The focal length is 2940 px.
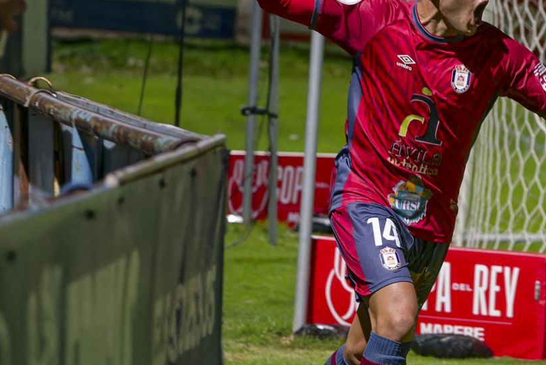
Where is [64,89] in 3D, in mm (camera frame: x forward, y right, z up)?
(31687, -2238, 1002)

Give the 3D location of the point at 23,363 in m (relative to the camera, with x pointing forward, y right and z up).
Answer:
(4.91, -0.41, -0.30)

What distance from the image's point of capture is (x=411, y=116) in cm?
914

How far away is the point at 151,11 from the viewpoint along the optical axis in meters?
34.6

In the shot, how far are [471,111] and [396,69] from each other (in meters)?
0.29

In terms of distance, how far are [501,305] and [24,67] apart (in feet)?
53.9

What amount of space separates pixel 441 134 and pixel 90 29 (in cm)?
2494

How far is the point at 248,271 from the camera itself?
1790 centimetres

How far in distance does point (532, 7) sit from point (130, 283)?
19562 millimetres

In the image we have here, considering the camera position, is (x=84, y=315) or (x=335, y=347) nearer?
(x=84, y=315)

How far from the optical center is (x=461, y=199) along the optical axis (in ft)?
60.0

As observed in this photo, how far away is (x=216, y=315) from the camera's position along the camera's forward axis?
7.44 metres

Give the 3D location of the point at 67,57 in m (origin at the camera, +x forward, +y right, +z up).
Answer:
(33.73, -2.35, 1.43)

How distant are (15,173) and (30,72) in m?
20.5

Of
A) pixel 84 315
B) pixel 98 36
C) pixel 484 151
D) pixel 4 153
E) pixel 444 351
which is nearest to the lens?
pixel 84 315

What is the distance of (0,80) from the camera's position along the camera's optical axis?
9812mm

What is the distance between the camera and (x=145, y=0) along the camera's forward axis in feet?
114

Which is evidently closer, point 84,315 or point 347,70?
point 84,315

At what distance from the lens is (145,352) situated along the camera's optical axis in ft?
20.4

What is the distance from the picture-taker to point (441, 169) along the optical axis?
9.21 meters

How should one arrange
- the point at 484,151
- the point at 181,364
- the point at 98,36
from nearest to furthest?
1. the point at 181,364
2. the point at 484,151
3. the point at 98,36

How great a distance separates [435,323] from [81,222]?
888 cm

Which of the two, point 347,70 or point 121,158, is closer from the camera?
point 121,158
